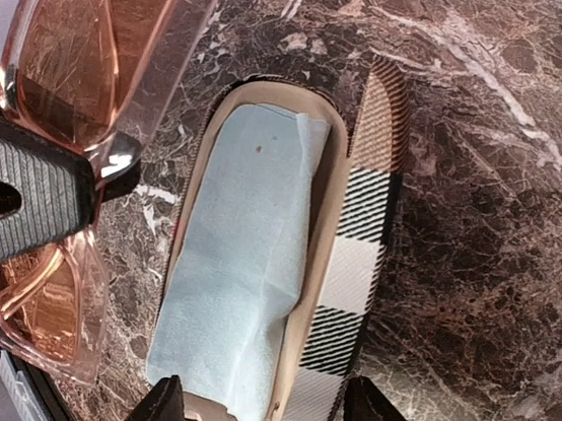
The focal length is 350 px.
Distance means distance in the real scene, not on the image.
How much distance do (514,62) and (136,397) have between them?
0.921 ft

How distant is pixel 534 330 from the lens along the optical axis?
105 millimetres

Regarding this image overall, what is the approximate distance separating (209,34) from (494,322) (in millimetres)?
216

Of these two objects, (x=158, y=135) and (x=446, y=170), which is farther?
(x=158, y=135)

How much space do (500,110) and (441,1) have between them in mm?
61

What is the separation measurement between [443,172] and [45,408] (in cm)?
38.5

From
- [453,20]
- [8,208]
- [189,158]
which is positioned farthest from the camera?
[189,158]

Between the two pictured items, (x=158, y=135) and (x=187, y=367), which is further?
(x=158, y=135)

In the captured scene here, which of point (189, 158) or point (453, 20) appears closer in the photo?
point (453, 20)

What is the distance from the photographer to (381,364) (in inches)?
5.17

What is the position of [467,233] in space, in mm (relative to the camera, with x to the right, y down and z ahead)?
(73, 9, 123)

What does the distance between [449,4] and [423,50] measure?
3.0cm

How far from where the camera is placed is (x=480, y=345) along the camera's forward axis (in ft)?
0.38

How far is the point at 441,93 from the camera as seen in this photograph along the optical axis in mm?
133

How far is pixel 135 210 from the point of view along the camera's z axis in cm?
20.7

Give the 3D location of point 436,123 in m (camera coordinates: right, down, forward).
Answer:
(0.065, -0.036, 0.133)

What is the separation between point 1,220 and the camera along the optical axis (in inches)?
2.28

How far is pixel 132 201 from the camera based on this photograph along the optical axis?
210mm

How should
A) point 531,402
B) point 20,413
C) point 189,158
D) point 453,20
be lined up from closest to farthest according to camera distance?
point 531,402 → point 453,20 → point 189,158 → point 20,413

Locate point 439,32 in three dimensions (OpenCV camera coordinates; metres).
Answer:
(0.073, -0.081, 0.134)

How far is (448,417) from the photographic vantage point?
11.5cm

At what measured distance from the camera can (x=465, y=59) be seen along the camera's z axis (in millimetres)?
128

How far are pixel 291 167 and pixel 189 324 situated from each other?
7.1 cm
